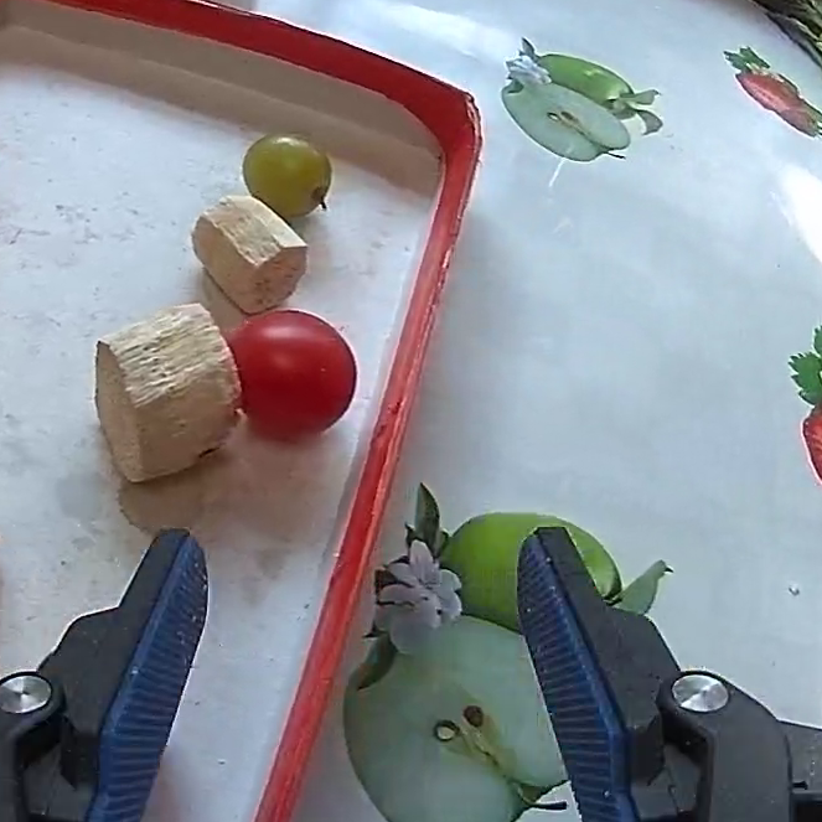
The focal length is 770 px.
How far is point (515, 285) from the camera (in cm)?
25.0
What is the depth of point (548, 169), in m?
0.294
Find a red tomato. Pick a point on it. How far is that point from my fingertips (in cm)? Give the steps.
Where the fingertips would meet: at (358, 547), depth ~ 13.1 cm
Red tomato: at (298, 371), depth ~ 17.8 cm
Ahead = object depth - fingertip depth = 17.8 - 13.1 = 4.7 cm
Right of the fingertips ~ -1.4 cm
Down from the fingertips ~ -3.0 cm
Distance = sqrt(ahead**2 + right**2 + down**2) = sqrt(4.7**2 + (-1.4)**2 + (-3.0)**2) = 5.7 cm
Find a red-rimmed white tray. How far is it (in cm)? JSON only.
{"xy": [104, 103], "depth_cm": 25.6}
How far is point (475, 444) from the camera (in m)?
0.210
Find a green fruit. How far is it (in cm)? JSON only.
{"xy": [449, 740], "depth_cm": 15.9}
